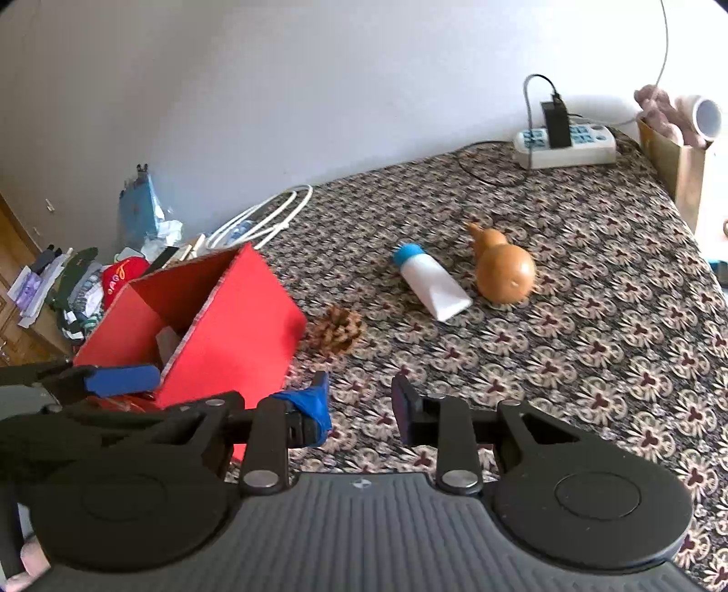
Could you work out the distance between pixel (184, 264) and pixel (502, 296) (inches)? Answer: 14.4 in
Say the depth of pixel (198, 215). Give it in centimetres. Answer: 90.5 cm
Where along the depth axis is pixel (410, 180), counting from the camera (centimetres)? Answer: 57.0 cm
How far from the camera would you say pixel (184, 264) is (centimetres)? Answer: 38.6 cm
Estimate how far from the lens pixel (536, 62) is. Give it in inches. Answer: 16.6 in
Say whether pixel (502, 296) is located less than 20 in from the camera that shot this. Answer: Yes
